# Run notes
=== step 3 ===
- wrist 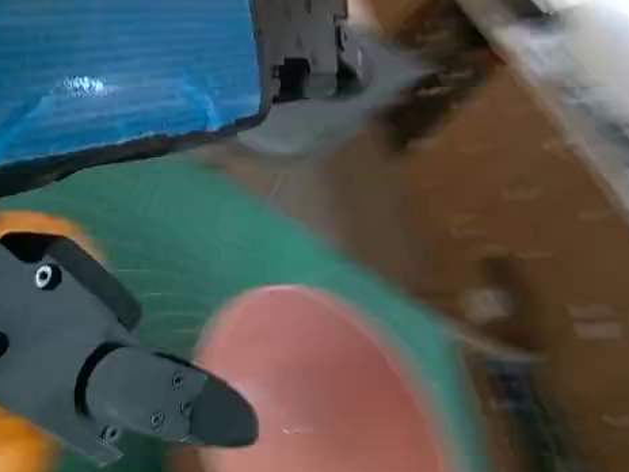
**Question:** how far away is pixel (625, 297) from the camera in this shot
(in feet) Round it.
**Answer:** 6

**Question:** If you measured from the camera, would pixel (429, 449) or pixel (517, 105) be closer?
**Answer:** pixel (429, 449)

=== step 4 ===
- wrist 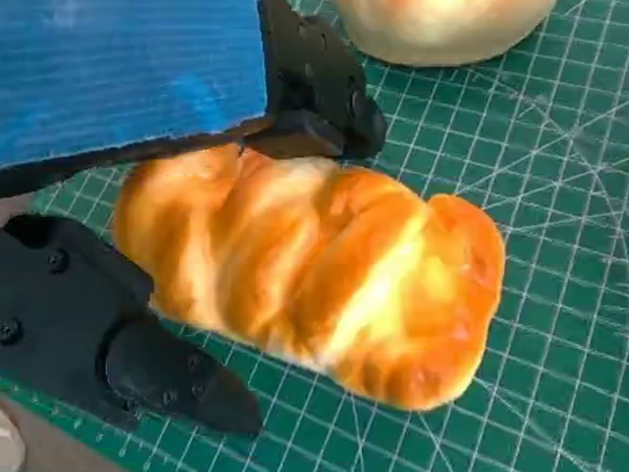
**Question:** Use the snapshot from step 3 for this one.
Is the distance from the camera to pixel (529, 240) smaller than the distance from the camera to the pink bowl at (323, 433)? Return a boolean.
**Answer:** False

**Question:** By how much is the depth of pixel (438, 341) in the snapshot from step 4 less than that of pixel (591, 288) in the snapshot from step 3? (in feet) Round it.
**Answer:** 6

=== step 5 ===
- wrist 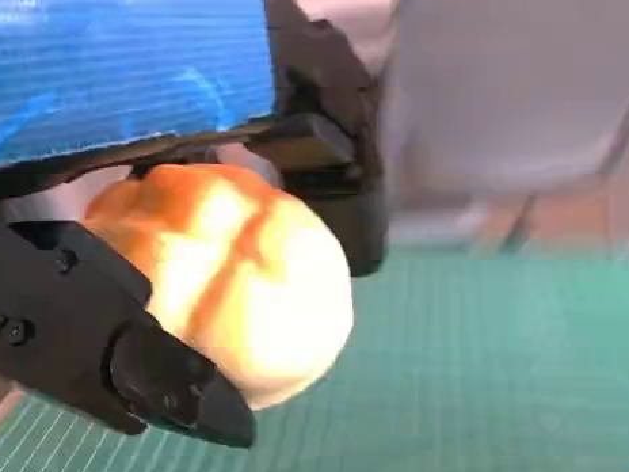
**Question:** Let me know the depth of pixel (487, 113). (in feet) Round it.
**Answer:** 3

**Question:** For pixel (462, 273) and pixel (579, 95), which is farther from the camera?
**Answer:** pixel (579, 95)

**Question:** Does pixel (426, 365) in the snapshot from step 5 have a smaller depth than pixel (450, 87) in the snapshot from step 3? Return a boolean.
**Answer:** True

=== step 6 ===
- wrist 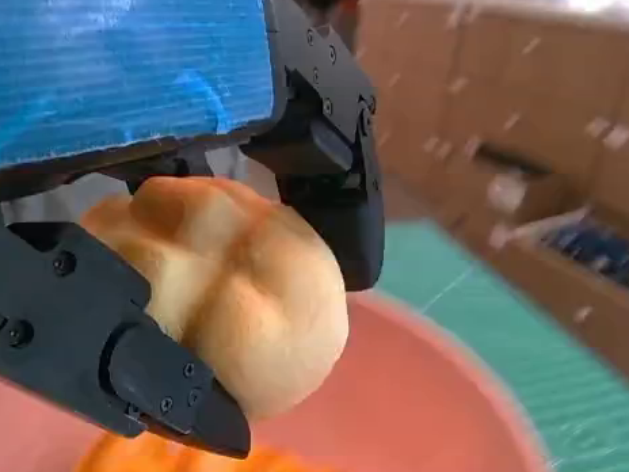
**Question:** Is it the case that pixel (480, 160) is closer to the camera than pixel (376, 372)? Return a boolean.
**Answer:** False

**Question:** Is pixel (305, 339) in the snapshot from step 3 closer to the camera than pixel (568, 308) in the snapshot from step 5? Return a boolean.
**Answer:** False

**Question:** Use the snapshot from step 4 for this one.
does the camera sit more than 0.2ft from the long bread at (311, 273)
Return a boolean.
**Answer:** True

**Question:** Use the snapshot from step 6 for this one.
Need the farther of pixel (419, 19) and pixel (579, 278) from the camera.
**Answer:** pixel (419, 19)

